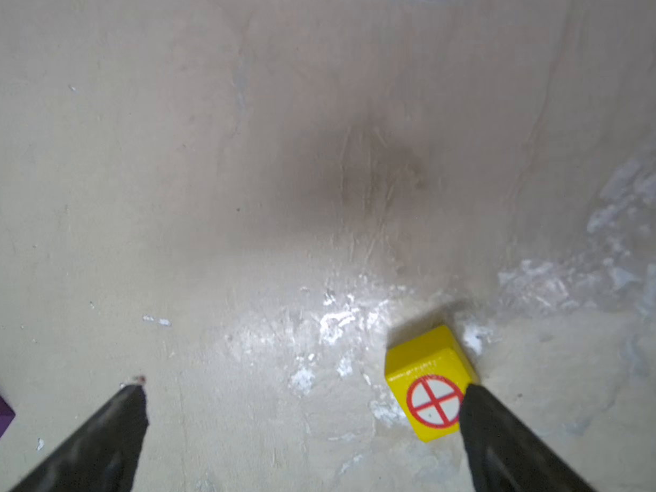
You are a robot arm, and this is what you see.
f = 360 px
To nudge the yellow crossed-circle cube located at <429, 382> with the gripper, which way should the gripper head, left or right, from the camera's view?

Right

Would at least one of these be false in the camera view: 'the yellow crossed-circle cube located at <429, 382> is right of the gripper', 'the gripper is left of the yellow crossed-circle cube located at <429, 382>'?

No

